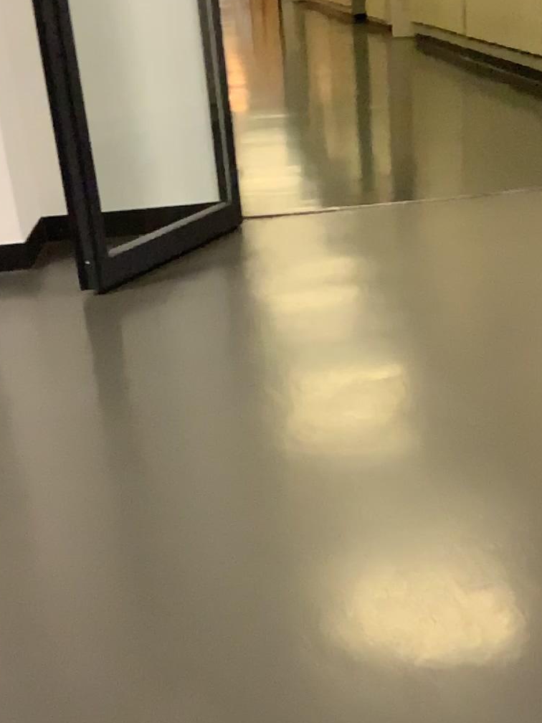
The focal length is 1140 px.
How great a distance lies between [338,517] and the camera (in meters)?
2.04

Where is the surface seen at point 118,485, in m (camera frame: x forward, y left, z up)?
(2.26, 0.30, -0.25)

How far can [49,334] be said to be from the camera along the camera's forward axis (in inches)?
129

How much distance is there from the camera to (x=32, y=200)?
13.5ft

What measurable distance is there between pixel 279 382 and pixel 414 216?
174cm

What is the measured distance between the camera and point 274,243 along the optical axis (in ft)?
13.3

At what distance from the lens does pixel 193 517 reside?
6.86 ft

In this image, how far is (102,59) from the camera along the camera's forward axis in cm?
422

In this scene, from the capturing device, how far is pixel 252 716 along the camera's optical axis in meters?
1.51

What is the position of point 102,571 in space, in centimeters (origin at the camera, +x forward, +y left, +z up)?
(193, 29, -36)

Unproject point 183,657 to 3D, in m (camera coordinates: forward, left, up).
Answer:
(1.66, 0.13, -0.44)

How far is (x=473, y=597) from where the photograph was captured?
1.73m

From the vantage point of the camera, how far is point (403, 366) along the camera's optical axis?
109 inches
